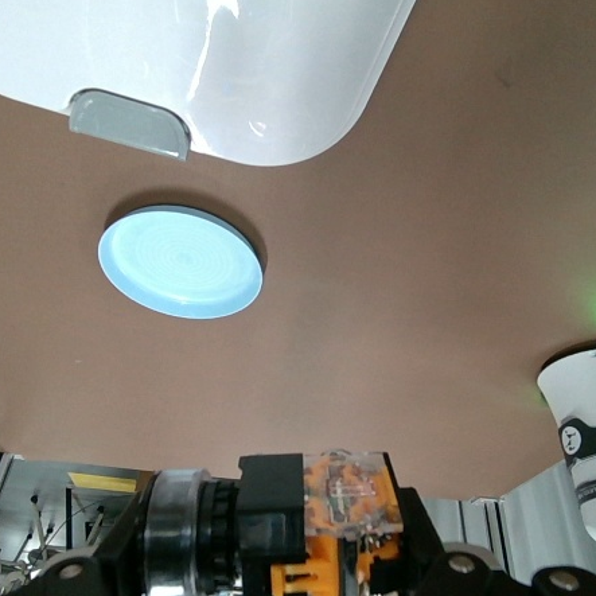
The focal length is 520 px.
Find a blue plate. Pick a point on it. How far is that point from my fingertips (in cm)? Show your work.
Where the fingertips would meet: at (276, 507), depth: about 16.4 cm
Blue plate: at (180, 263), depth: about 61.9 cm
Forward = object depth - fingertip depth = 61.9 - 16.4 = 45.5 cm
Right of the fingertips: about -14.4 cm
Down from the fingertips: about -12.5 cm
Distance = sqrt(forward^2 + right^2 + down^2) = sqrt(45.5^2 + (-14.4)^2 + (-12.5)^2) = 49.3 cm
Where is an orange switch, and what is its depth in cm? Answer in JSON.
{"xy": [327, 533], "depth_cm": 12.0}
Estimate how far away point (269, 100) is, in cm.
28.0
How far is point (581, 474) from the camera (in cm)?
72.3
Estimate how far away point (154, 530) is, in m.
0.123
